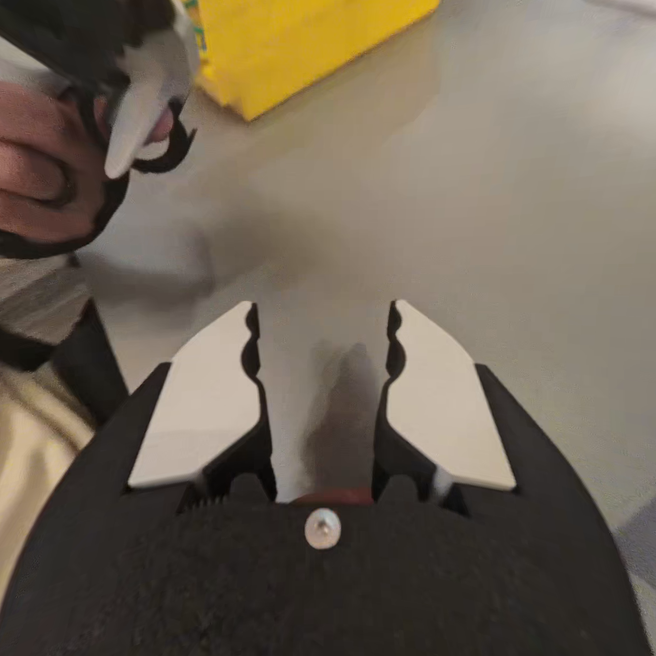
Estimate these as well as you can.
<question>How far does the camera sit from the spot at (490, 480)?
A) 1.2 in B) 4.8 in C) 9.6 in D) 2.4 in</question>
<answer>D</answer>
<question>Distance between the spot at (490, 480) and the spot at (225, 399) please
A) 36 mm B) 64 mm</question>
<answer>B</answer>
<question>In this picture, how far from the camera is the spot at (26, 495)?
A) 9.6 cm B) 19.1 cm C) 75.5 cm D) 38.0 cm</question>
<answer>B</answer>
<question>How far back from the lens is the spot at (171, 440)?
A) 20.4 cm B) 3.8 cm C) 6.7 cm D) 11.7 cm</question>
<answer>C</answer>
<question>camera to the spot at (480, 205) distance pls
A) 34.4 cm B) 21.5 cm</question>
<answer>B</answer>
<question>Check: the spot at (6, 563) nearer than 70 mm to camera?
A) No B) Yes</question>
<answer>A</answer>
